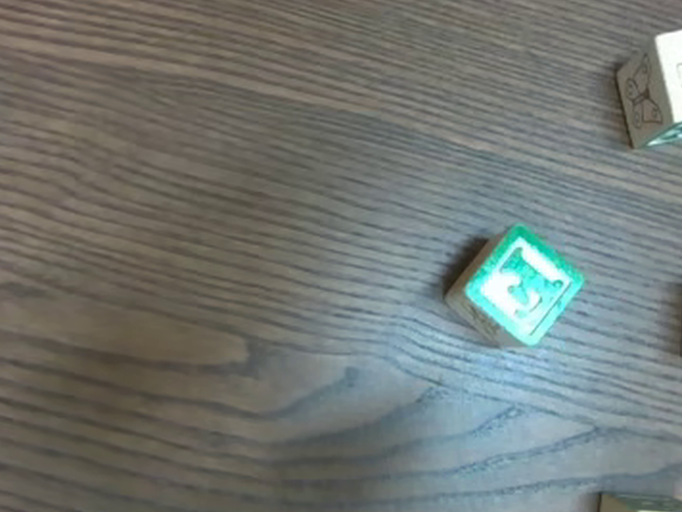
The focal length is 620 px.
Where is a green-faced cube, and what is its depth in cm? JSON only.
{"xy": [516, 288], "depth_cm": 20.1}
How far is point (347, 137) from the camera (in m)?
0.229
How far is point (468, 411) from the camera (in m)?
0.229
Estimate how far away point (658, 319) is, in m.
0.238
